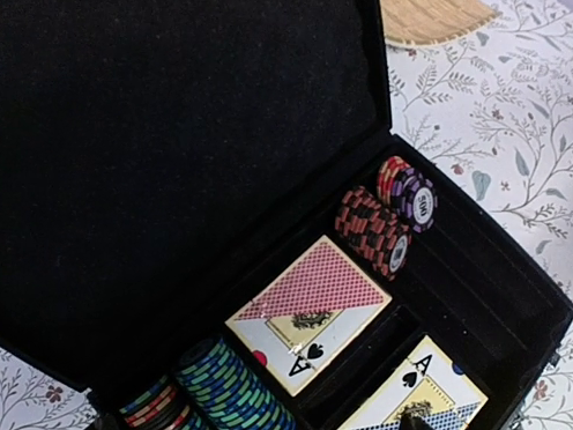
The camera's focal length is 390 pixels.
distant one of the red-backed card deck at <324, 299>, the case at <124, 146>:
The red-backed card deck
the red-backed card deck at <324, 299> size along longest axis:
8.9 centimetres
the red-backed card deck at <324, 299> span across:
6.3 centimetres
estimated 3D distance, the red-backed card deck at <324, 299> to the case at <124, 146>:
15.3 centimetres
